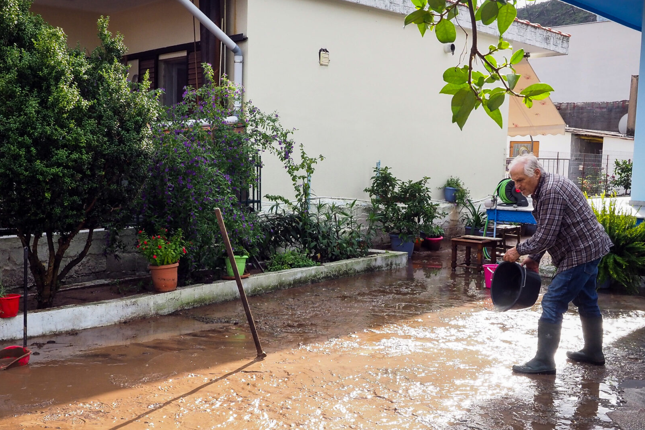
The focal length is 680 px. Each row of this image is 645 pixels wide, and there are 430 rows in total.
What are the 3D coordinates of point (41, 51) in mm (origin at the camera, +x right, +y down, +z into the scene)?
(-2830, -1642, 6642)

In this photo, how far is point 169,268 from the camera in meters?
7.96

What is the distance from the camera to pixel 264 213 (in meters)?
10.4

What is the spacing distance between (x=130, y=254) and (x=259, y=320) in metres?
2.63

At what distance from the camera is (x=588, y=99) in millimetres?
31722

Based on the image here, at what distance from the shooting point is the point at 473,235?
554 inches

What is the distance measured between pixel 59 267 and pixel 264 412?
12.0 ft

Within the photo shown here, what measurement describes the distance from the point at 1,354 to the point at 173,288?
8.32ft

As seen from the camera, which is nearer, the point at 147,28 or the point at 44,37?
the point at 44,37

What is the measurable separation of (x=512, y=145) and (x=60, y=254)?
2257 cm

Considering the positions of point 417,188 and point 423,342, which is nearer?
point 423,342

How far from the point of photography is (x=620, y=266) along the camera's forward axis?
31.2 ft

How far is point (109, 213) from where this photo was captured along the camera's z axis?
293 inches

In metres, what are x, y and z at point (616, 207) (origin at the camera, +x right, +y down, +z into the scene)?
(4.38, -0.10, 10.56)

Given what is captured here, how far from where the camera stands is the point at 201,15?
9.67m

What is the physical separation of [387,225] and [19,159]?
7.61 metres

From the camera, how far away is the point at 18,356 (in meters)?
5.81

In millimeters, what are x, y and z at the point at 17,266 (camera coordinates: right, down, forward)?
(-3686, 625, 7886)

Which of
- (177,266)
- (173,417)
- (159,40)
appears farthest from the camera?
(159,40)

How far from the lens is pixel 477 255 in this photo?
11.8 meters

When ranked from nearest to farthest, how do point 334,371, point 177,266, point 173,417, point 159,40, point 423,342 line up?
point 173,417
point 334,371
point 423,342
point 177,266
point 159,40

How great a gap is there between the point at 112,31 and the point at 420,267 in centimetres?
713
